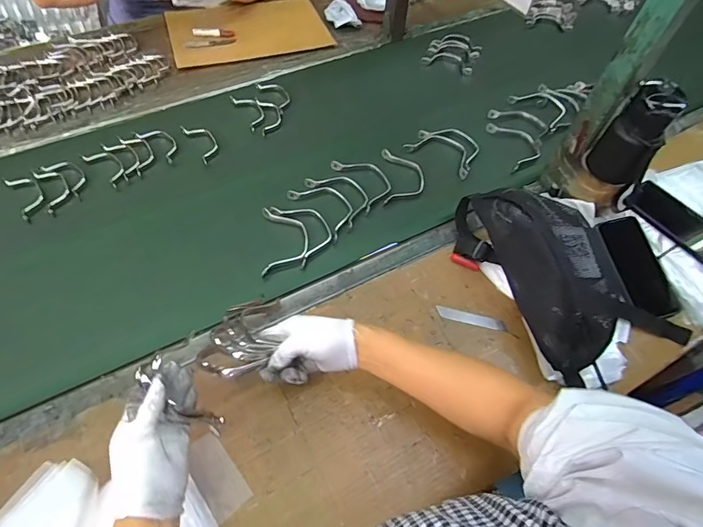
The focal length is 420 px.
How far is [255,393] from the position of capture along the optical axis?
550 millimetres

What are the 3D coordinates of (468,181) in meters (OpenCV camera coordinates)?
(0.221, -0.155, 0.797)

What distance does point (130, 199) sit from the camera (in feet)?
2.315

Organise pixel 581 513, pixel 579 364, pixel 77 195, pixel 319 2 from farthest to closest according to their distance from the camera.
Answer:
pixel 319 2, pixel 77 195, pixel 579 364, pixel 581 513

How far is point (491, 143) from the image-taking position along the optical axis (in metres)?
0.824

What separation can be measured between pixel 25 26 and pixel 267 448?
1.295 meters

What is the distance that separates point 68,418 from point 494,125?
2.852 feet

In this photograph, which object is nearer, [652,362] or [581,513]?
[581,513]

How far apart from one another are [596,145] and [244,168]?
57.5cm

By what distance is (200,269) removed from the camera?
27.78 inches

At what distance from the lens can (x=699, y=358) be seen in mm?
665

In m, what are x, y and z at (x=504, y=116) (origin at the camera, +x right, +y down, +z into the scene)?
(0.312, -0.301, 0.865)

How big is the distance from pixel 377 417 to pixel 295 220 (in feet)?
1.092

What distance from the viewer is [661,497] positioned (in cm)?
22.9

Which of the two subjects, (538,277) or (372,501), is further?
(538,277)

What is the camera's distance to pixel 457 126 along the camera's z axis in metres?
0.842

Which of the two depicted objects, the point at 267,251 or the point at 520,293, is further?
the point at 267,251

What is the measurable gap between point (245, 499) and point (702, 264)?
729 millimetres

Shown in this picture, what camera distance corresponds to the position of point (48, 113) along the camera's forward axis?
0.789 m

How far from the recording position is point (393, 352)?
48.9 centimetres

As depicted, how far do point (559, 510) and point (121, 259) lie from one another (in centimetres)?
67.8

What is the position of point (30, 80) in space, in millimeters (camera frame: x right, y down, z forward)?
(-652, -373, 828)

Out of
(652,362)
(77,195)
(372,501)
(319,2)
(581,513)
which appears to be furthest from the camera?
(319,2)
